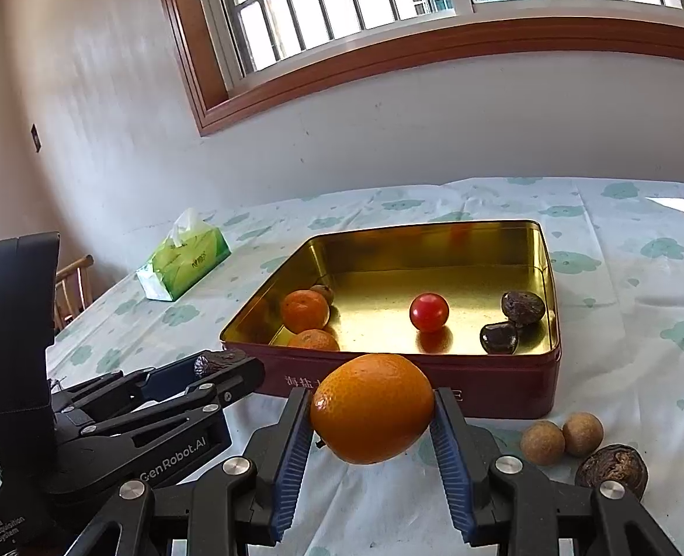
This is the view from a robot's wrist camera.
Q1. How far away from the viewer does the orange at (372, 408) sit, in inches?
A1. Approx. 3.9 in.

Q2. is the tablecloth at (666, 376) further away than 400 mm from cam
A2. No.

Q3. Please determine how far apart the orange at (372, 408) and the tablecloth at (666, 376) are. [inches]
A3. Approx. 8.2 in.

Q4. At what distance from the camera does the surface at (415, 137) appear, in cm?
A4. Approx. 68.7 cm.

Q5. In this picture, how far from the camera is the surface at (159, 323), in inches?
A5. Approx. 17.2 in.

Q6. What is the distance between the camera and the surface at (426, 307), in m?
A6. Approx. 0.263 m.

